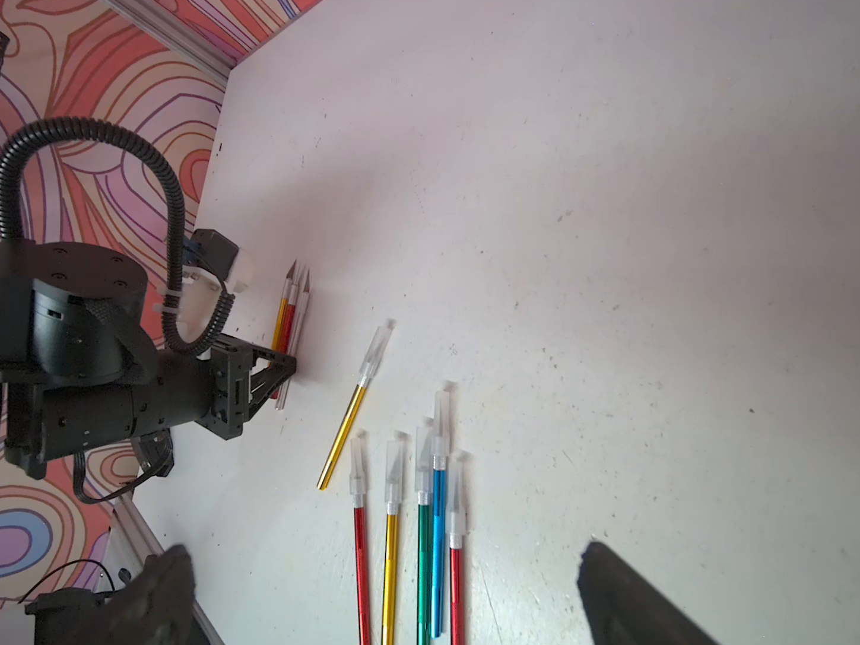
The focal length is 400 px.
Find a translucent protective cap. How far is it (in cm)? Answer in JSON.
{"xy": [374, 352], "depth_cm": 33.7}
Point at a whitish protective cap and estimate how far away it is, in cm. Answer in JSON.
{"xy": [457, 504], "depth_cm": 25.4}
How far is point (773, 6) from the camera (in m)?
0.195
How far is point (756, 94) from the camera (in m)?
0.193
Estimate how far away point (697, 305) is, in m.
0.194
